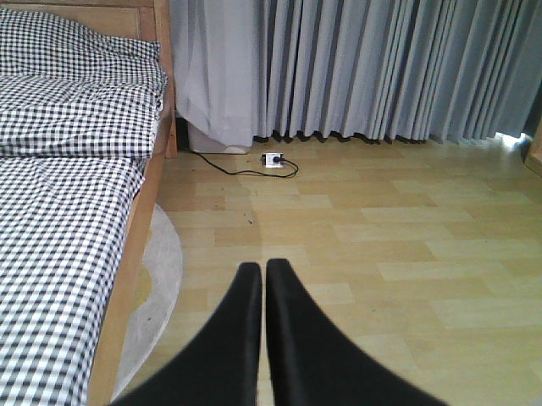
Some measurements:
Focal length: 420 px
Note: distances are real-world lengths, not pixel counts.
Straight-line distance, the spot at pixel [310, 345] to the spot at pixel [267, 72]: 2.29 m.
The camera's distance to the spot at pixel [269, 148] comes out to 2.42 m.
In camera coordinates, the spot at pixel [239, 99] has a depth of 2.17 m.
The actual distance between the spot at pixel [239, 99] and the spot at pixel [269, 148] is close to 0.38 m.
